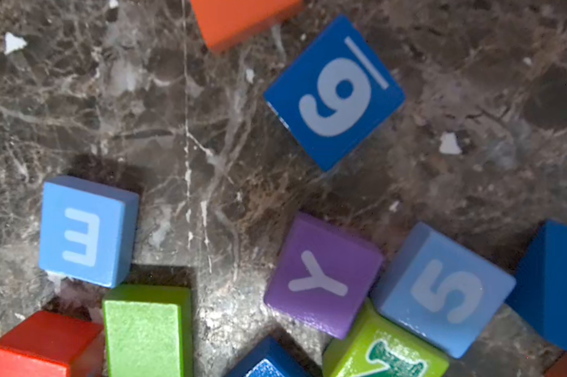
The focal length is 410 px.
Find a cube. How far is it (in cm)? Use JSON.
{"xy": [442, 291], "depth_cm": 12.7}
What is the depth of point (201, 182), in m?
0.145
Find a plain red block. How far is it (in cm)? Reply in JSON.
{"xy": [49, 355], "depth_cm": 14.1}
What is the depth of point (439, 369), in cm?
12.9
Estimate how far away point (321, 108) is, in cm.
12.0
